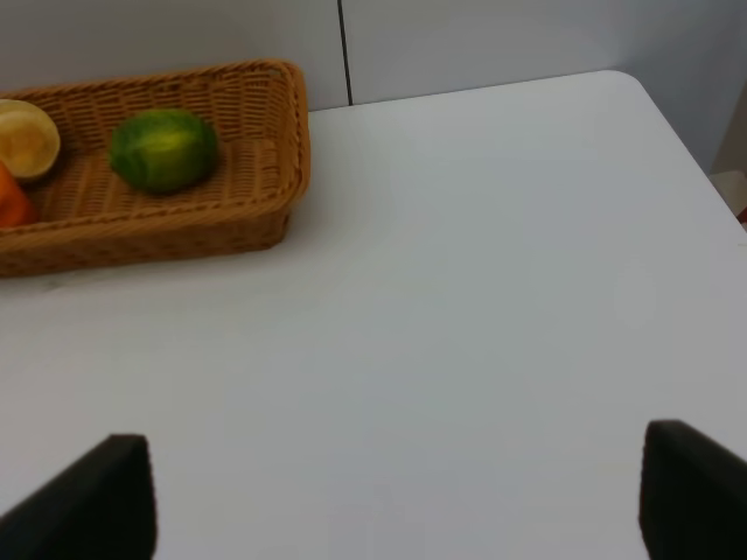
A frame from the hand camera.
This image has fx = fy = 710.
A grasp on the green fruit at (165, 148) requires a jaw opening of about 8.1 cm.
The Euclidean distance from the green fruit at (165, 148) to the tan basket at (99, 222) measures 8.5 cm.
